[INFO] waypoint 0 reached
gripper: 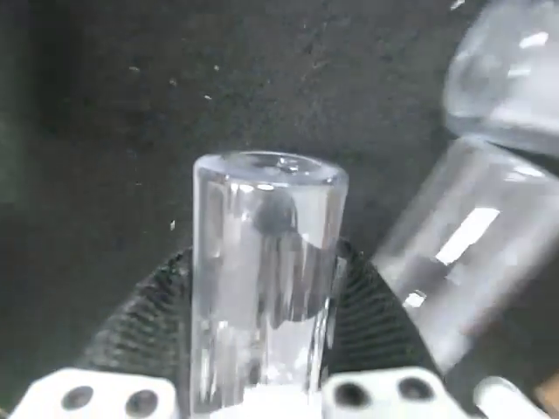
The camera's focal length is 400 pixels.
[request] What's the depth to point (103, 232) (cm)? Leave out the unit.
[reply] 16.0
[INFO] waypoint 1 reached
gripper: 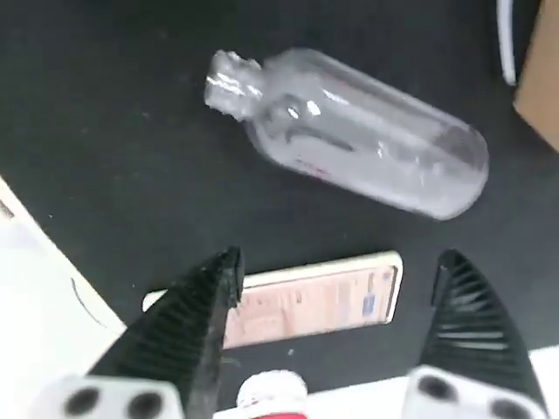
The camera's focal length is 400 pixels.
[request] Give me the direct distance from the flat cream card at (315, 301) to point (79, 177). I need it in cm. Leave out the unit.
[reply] 15.5
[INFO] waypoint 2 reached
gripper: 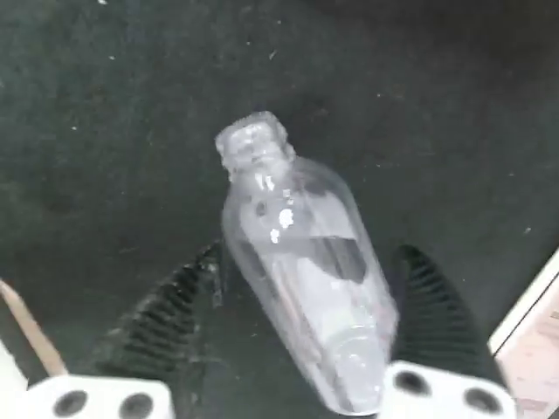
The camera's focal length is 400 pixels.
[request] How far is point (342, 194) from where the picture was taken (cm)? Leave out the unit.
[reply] 14.6
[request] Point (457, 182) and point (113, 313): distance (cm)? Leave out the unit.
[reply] 14.1
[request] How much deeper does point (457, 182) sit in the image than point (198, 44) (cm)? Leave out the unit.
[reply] 3.7
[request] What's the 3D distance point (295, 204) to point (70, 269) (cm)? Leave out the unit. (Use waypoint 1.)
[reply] 12.3
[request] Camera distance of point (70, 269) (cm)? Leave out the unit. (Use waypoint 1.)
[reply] 20.8
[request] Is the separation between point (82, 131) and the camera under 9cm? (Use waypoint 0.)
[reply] No
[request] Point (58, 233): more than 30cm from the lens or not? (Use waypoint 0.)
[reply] No
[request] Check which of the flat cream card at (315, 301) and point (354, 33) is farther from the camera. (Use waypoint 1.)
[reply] flat cream card at (315, 301)
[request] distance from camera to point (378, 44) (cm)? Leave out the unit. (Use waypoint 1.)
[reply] 15.3
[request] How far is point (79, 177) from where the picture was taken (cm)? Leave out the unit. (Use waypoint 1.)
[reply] 17.0
